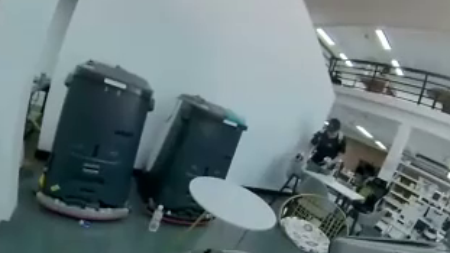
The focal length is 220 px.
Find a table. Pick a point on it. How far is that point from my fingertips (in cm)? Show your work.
Where the fingertips would meet: pixel (222, 241), depth ≈ 11.0 cm
Table: pixel (233, 204), depth ≈ 109.3 cm
Ahead = object depth − fingertip depth = 109.3 − 11.0 = 98.3 cm
Right of the fingertips ≈ 12.6 cm
Down from the fingertips ≈ 27.1 cm
Straight-line distance = √(ahead² + right² + down²) = √(98.3² + 12.6² + 27.1²) = 102.7 cm
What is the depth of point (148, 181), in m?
1.967
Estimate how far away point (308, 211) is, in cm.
221.1
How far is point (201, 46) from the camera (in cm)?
219.4
